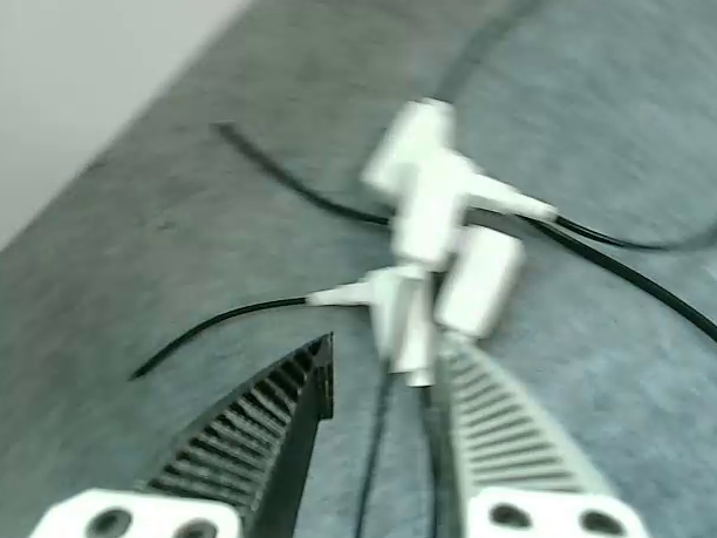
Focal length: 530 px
the white block seen at (480, 279) z distance from camera (inches)	10.1
the spot at pixel (165, 271) distance from lens (inches)	12.4
the spot at pixel (225, 457) compared to the spot at pixel (323, 158), nearer	spot at pixel (225, 457)
sensor-to-spot at pixel (193, 302) distance (inches)	12.1
Euclidean the spot at pixel (393, 470)–the white block seen at (480, 279) (inches)	4.0
